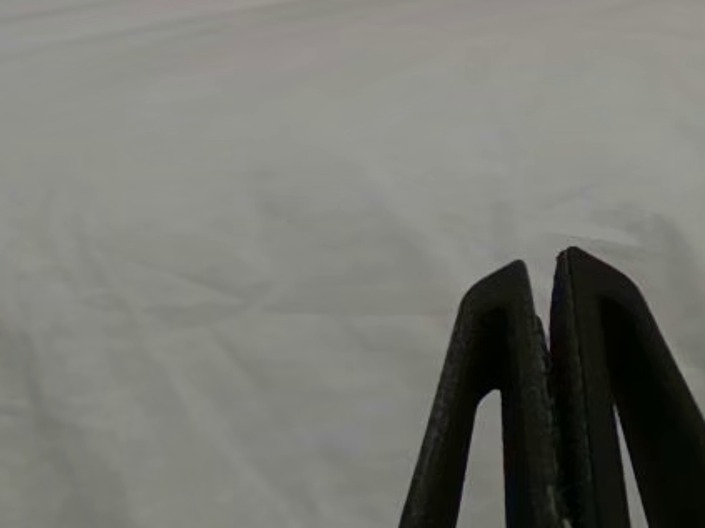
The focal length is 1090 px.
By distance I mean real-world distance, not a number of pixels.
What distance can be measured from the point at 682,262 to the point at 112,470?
25.5 centimetres

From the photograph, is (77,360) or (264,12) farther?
(264,12)

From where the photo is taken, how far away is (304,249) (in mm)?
464

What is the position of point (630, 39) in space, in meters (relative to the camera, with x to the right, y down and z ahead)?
(0.132, -0.106, 0.500)

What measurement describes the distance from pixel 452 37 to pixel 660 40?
0.099 m

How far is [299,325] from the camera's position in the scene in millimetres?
457

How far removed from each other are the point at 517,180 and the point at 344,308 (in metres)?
0.090

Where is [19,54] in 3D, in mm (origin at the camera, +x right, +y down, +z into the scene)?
(-170, -109, 583)

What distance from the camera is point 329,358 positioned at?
450 mm

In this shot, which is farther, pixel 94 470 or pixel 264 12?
pixel 264 12

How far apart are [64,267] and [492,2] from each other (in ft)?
0.834

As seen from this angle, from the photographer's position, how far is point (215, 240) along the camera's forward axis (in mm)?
474

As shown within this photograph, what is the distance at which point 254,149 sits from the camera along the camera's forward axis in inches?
19.22

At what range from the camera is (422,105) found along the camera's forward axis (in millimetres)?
485

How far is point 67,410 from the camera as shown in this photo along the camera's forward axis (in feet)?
1.562

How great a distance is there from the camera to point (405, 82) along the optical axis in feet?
1.636

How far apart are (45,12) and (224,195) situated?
0.217 metres

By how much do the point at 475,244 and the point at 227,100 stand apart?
147mm

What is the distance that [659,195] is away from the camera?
42.8 cm

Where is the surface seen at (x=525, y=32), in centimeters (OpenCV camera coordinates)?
(8.5, -11.1, 51.8)
